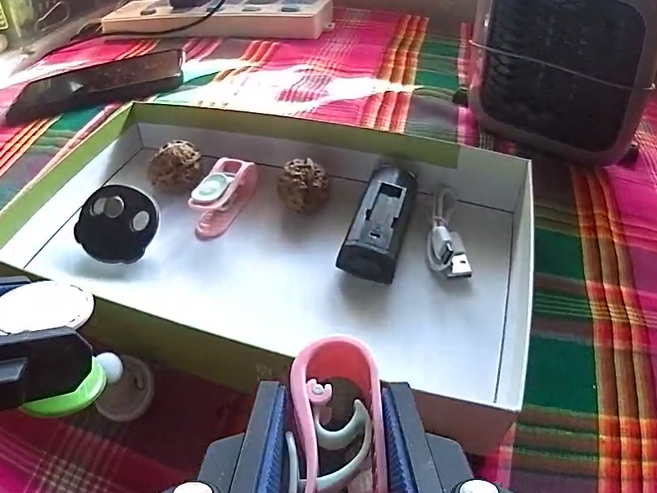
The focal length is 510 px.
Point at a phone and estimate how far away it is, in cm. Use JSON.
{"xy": [79, 78], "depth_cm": 38.6}
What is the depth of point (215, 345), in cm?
16.5
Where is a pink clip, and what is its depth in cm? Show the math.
Location: (229, 185)
Edges: (195, 229), (247, 161)
Span in the image = sqrt((247 - 195)**2 + (229 - 161)**2) = 86 px
Actual span ~ 4.4 cm
Depth = focal length * actual span / span in the image = 510 * 4.4 / 86 = 26.1 cm
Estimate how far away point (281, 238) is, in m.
0.25
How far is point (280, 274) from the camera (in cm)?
23.0
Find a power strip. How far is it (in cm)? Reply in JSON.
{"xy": [288, 15], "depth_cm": 43.7}
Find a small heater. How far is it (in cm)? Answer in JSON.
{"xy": [570, 26], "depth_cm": 24.2}
